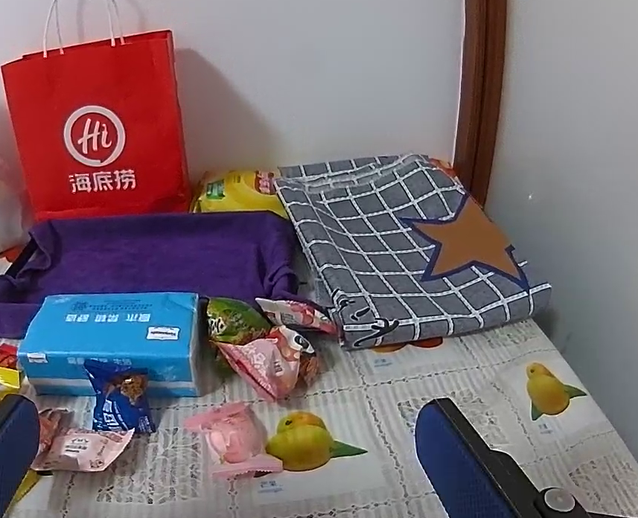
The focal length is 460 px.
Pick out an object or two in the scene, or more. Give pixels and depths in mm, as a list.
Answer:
- pink packet (234,437): 310 mm

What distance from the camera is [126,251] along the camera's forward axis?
565 millimetres

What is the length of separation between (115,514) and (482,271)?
0.443 meters

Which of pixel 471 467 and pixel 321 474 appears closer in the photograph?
pixel 471 467

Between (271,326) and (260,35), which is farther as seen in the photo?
(260,35)

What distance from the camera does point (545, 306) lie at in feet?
1.612

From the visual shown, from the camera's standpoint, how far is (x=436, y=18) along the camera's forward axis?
649 mm

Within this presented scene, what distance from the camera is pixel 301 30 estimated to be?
0.620 metres

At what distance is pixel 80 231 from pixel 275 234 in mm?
273

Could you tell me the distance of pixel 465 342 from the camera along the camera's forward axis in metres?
0.454

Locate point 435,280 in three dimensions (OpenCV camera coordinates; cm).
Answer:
(13.3, 2.3, 51.4)

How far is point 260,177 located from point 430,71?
1.088 feet

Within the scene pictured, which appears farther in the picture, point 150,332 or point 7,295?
point 7,295

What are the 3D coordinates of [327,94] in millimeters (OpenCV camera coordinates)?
(19, -252, 682)

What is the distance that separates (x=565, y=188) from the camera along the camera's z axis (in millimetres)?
562

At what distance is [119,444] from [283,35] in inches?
22.64

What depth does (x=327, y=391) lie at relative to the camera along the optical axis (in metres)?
0.389

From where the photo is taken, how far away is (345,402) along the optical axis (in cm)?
38.1
